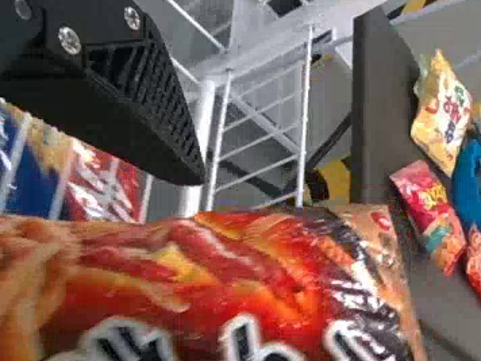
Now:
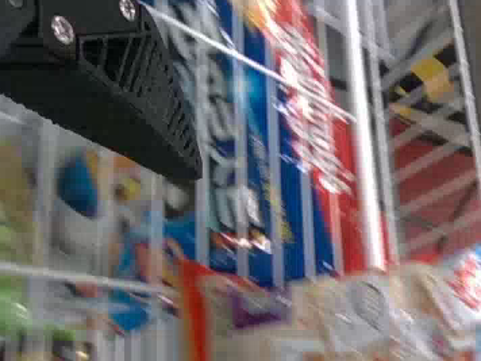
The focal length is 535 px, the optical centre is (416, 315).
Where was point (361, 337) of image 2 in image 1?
out of view
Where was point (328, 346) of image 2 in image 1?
out of view
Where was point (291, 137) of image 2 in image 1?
hidden
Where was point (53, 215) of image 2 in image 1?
out of view
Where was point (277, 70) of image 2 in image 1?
hidden
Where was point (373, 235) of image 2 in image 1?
out of view
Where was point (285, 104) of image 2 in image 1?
hidden
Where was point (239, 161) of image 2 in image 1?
out of view
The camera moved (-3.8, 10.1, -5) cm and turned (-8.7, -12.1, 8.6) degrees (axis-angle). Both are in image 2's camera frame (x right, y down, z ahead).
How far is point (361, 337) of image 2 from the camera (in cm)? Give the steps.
In image 1: out of view, so can't triangulate
Depth ≈ 22.3 cm
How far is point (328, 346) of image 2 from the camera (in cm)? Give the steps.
In image 1: out of view, so can't triangulate
Depth ≈ 22.1 cm
